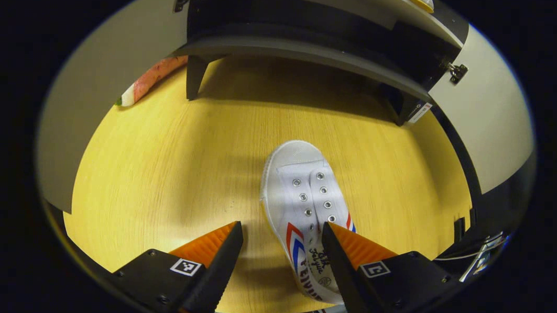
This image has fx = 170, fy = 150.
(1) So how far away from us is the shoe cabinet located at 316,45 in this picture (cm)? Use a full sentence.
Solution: The shoe cabinet located at 316,45 has a depth from the camera of 21.2cm.
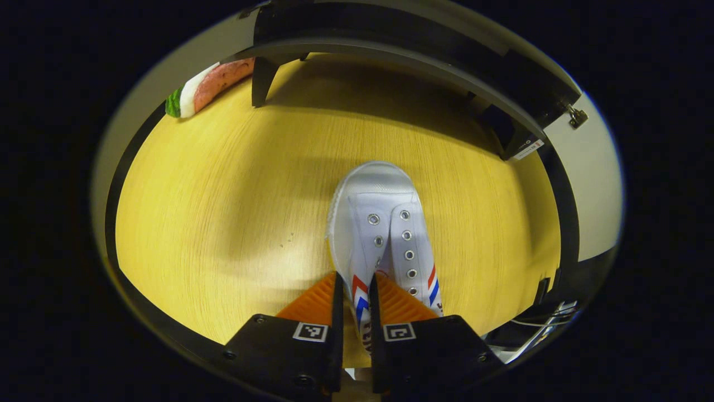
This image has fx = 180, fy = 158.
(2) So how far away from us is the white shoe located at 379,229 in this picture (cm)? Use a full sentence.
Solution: The white shoe located at 379,229 has a depth from the camera of 14.2cm.
